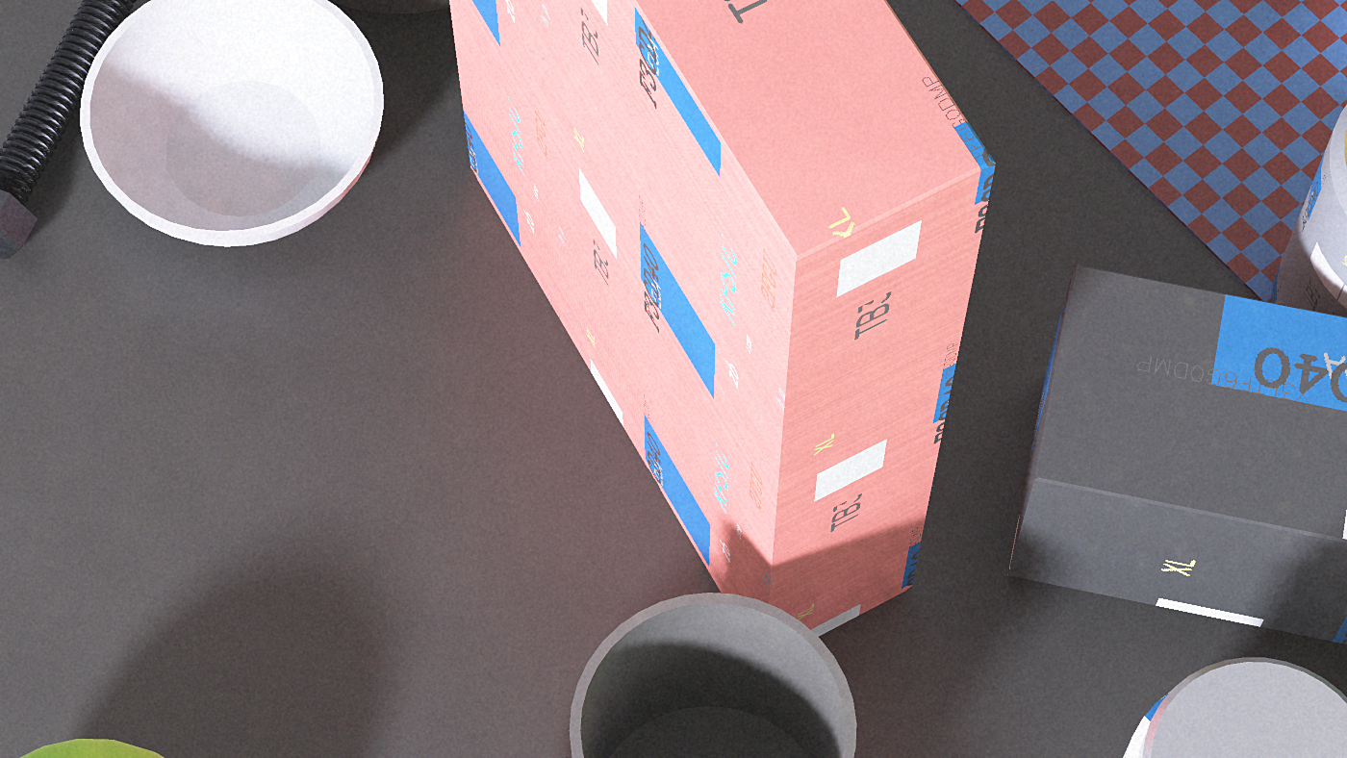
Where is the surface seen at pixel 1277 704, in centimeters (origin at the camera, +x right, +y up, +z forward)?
(15.9, -8.6, 80.4)

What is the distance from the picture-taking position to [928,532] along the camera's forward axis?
949mm

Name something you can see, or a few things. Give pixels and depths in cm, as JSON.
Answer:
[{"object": "box", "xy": [746, 261], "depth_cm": 72.3}, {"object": "bowl", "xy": [232, 115], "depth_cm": 100.6}]

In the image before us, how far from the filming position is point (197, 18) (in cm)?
100.2

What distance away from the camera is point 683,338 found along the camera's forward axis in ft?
2.704

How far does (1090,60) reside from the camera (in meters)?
1.018

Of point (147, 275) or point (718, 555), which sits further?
point (147, 275)

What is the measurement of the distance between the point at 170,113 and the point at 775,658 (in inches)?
11.47

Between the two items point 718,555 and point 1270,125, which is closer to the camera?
point 718,555

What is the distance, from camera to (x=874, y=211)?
0.687 m

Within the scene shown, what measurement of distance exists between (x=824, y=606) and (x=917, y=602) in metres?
0.041

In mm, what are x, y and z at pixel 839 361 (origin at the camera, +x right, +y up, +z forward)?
(41, 4, 747)

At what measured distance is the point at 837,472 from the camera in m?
0.816

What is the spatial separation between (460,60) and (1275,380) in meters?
0.264

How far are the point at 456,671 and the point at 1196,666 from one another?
0.226 m

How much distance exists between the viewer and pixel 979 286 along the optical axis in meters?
0.985

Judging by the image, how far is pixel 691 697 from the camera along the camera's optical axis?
35.92 inches

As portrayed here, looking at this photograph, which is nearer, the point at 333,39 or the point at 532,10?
the point at 532,10
